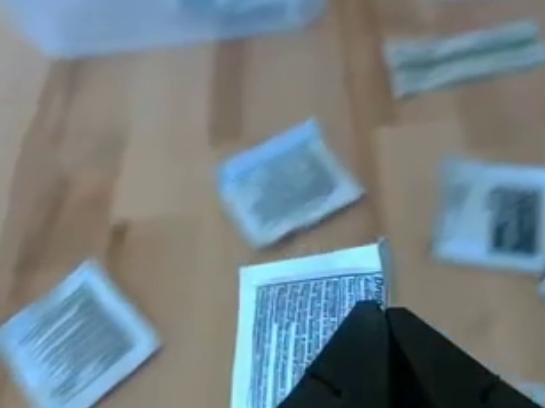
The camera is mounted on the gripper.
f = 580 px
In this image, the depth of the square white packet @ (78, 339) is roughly 24.2 cm.
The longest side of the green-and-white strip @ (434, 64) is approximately 8.8 cm.
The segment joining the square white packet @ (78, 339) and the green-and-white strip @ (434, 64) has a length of 22.5 cm.
